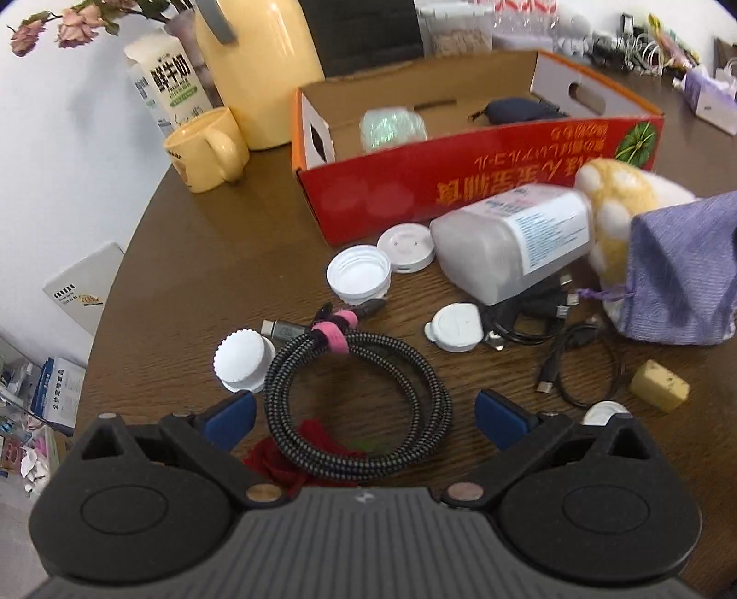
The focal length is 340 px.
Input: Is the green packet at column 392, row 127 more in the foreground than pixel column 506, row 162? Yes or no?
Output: No.
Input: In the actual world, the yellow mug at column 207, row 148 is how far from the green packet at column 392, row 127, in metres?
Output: approx 0.218m
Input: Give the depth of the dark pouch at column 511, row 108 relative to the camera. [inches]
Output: Maybe 11.2in.
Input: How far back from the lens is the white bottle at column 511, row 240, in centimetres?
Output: Roughly 15.3cm.
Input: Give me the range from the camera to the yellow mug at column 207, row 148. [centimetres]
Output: About 33.1cm.
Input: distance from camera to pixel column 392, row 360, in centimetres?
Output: Depth: 18.4cm.
